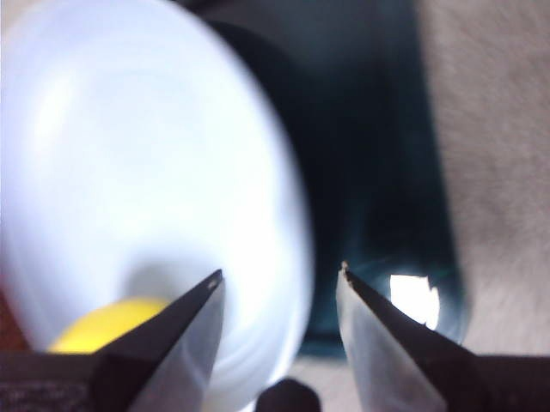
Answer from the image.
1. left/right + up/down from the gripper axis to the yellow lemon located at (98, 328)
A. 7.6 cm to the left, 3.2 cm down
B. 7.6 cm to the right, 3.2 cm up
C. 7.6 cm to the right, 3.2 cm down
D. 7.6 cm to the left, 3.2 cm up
A.
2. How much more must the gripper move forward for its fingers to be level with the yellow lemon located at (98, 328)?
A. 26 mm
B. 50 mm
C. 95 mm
A.
